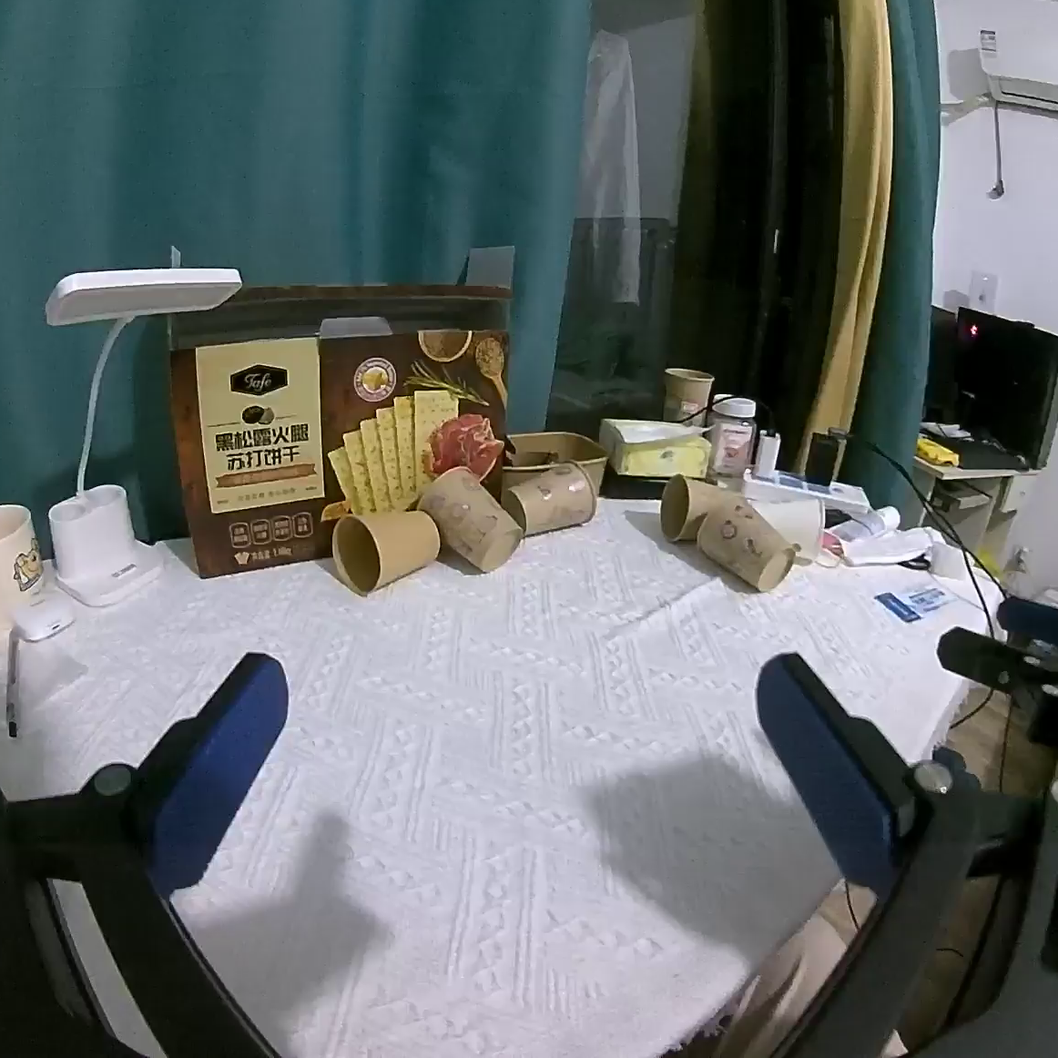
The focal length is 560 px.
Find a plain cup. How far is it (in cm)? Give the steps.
Position in the image: (554, 501)
Edge pixels: (538, 474), (562, 527)
Apparent size = √((562 - 538)² + (527 - 474)²) = 58 px
Physical size ≈ 6.2 cm
Depth = focal length × physical size / apparent size = 560 × 6.2 / 58 = 59.9 cm
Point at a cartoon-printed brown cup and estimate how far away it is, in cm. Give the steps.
Position in the image: (473, 525)
Edge pixels: (434, 480), (505, 560)
Apparent size = √((505 - 434)² + (560 - 480)²) = 107 px
Physical size ≈ 10.1 cm
Depth = focal length × physical size / apparent size = 560 × 10.1 / 107 = 52.9 cm
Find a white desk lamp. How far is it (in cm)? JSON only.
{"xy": [104, 563], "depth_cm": 42.0}
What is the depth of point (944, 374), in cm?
142.2
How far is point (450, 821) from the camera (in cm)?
27.3
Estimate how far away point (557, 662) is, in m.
0.416
